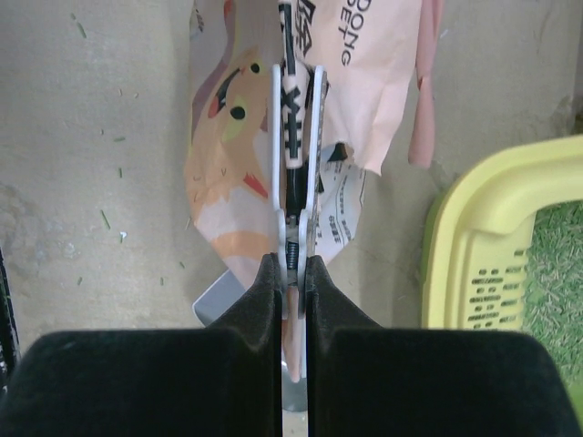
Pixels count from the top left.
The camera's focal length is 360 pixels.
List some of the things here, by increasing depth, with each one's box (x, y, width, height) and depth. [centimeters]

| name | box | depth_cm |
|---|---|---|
| plastic bag | [184, 0, 237, 287] | 17.4 |
| yellow plastic litter box | [422, 136, 161, 194] | 23.0 |

